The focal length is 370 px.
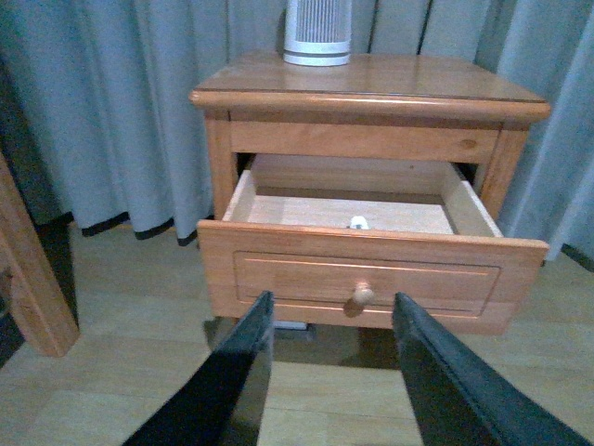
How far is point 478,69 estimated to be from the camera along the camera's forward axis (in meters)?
0.69

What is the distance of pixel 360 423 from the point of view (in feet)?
2.05

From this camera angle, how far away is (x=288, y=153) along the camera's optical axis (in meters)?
0.55

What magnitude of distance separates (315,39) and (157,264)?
0.66 metres

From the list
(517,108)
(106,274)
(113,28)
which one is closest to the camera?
(517,108)

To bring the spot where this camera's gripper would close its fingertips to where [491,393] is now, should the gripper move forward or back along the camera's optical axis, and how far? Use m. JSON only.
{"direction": "back", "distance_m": 0.037}

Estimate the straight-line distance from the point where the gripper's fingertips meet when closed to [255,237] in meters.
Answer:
0.31

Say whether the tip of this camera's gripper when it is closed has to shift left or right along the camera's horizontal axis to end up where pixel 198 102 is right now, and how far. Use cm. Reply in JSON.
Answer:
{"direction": "left", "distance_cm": 14.4}

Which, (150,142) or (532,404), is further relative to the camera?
(150,142)

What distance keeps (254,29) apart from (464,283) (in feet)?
2.21

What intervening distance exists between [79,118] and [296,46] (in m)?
0.56

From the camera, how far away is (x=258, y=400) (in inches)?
3.34

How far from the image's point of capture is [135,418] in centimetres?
62.2

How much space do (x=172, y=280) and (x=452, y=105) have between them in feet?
2.39

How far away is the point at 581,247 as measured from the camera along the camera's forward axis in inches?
39.01

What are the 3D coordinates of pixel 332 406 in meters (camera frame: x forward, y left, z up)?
(0.649, -0.063, -0.313)

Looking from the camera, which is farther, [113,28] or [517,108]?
[113,28]

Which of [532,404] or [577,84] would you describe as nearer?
[532,404]

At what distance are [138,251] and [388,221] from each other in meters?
0.71

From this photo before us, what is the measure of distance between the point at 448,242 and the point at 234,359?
362 mm

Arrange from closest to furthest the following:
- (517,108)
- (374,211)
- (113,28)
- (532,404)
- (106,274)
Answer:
(532,404)
(517,108)
(374,211)
(113,28)
(106,274)

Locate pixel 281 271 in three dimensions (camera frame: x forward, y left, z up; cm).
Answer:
(42.9, 1.7, -5.0)

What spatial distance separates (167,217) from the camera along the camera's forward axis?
1033 mm

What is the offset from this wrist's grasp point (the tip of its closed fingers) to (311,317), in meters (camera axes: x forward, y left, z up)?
(0.365, -0.010, -0.090)

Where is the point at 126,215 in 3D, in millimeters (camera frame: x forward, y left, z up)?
(1120, 516, 40)

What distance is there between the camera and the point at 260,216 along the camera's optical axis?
1.958 ft

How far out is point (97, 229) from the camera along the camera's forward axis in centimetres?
108.5
